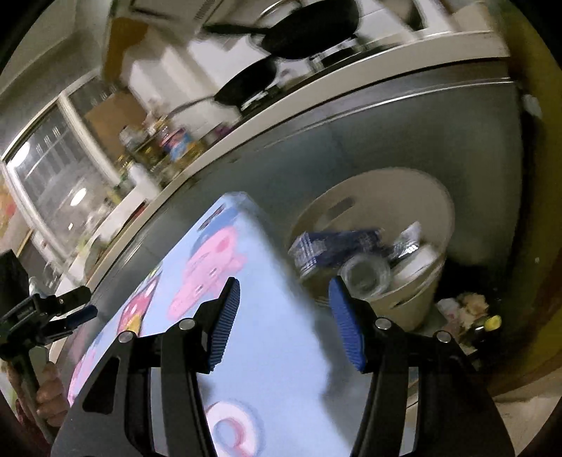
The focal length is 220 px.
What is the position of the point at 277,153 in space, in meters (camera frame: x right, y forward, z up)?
(-0.014, 0.508, 0.187)

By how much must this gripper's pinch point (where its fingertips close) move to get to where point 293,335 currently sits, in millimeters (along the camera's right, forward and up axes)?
(6, 17, -41)

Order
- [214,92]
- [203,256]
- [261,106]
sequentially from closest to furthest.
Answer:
1. [203,256]
2. [261,106]
3. [214,92]

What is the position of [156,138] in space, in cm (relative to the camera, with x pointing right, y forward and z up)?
(-80.0, 110.0, 57.5)

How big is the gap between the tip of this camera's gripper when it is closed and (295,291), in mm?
55

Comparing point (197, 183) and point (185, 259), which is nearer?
point (185, 259)

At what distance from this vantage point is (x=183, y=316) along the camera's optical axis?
0.819 feet

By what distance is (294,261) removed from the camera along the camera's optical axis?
229 mm

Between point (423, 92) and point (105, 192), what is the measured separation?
1664 millimetres

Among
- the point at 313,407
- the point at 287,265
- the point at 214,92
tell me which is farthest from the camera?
the point at 214,92

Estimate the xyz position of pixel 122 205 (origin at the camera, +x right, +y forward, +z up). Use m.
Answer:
(-1.001, 1.070, 0.155)

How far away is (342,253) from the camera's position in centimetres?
22.8

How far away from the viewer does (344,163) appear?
0.42 metres

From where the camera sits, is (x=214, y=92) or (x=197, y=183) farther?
(x=214, y=92)

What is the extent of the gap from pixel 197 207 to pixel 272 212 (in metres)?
0.42

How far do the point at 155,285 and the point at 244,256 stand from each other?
0.906 ft

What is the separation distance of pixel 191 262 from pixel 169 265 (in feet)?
0.34

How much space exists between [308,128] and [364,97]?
142 millimetres

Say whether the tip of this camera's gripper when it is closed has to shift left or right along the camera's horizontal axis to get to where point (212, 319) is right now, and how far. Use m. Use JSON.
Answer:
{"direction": "left", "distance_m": 0.030}

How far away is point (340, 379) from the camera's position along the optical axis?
0.10 metres

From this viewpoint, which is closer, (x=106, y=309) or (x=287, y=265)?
(x=287, y=265)

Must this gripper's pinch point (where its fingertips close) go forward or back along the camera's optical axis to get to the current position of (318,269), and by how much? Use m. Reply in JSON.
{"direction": "forward", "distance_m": 0.083}

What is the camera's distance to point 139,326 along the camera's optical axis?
1.009ft

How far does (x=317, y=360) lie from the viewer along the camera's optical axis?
0.402 ft

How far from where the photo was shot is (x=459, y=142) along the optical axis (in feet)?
0.77

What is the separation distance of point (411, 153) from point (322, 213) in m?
0.19

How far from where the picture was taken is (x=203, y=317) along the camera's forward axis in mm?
82
